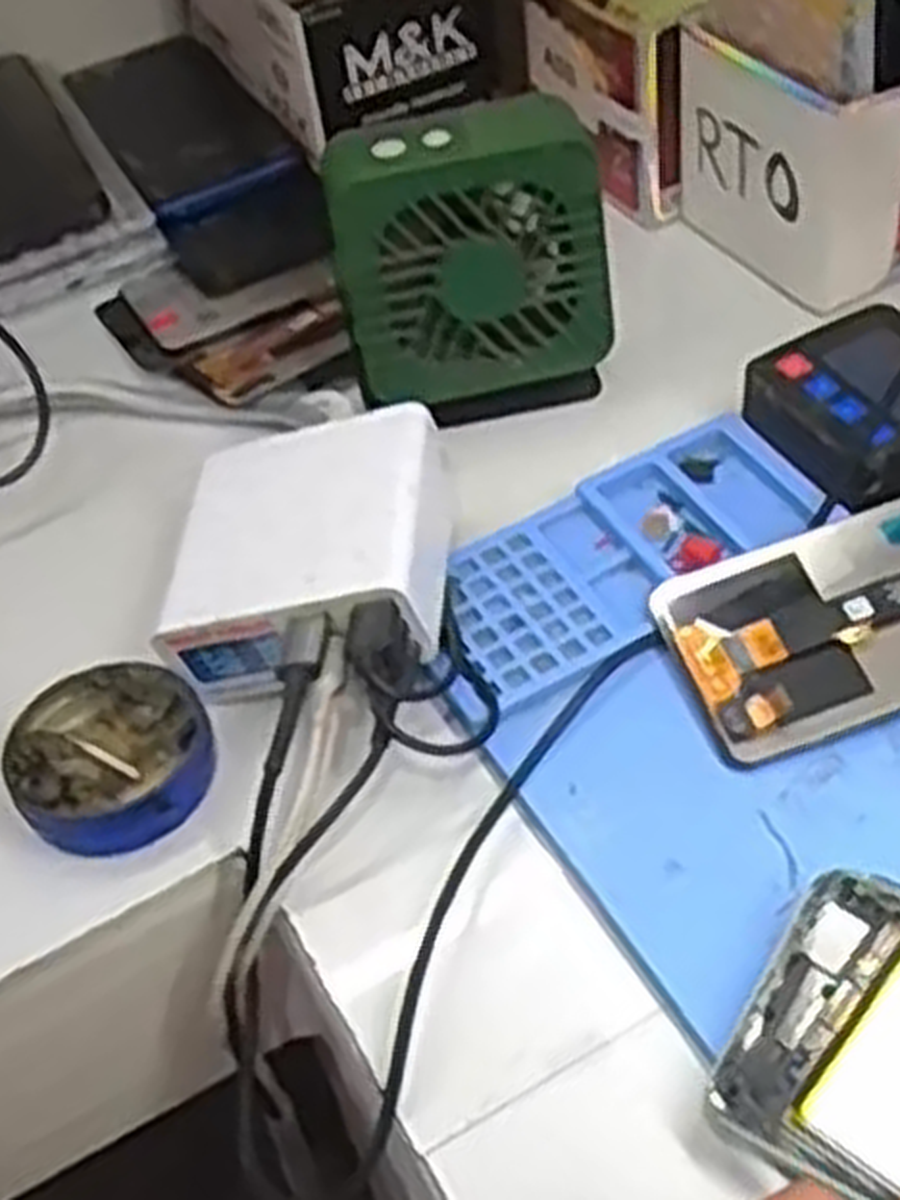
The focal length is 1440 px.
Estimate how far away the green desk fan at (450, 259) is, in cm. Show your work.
Edge pixels: (444, 110), (502, 416)
True span ≈ 11.3 cm
Span in the image = √((502 − 444)² + (416 − 110)²) = 311 px
Depth = focal length × true span / span in the image = 1440 × 11.3 / 311 = 52.3 cm
